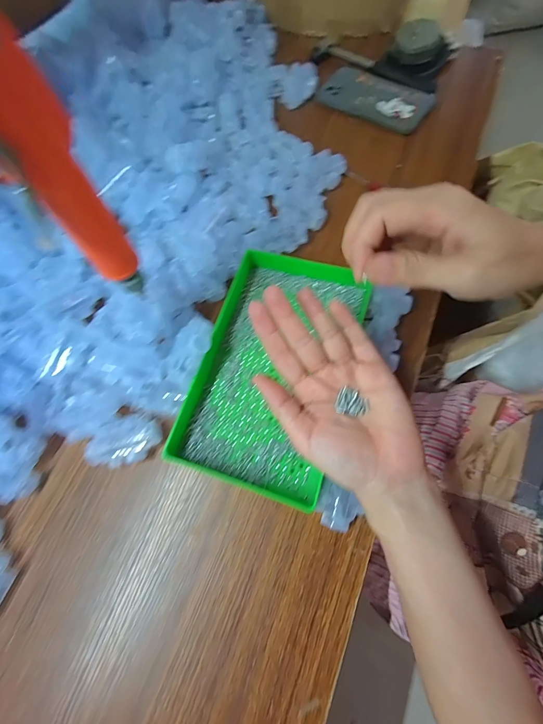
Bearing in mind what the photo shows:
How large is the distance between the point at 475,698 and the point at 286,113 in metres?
0.679

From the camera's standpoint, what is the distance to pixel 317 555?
0.277 m

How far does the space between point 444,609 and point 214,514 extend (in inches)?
7.76

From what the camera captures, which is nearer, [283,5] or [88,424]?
[88,424]

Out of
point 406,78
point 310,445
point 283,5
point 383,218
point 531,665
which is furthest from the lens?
point 283,5

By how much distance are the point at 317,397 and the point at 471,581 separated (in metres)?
0.149

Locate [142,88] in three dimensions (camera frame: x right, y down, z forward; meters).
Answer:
(-0.183, -0.388, 0.432)

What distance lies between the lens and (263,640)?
0.263m

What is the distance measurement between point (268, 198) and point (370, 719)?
1.161m

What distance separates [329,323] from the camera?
23.0 cm

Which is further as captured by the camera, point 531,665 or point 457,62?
point 457,62

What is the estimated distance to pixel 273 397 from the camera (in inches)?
8.75

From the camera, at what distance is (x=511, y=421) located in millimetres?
370

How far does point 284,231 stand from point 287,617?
0.403 metres

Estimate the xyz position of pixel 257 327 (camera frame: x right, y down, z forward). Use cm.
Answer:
(-1.0, -2.5, 22.3)

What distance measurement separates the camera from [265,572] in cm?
28.0

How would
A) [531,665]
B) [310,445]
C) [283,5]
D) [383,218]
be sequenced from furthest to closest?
1. [283,5]
2. [531,665]
3. [310,445]
4. [383,218]

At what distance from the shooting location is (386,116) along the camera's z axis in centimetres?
43.6

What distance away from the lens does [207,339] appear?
1.004 ft

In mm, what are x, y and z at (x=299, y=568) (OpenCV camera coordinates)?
(26, 188, 277)

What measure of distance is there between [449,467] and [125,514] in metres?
0.368

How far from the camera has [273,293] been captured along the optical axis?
0.707ft

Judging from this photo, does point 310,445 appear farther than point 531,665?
No
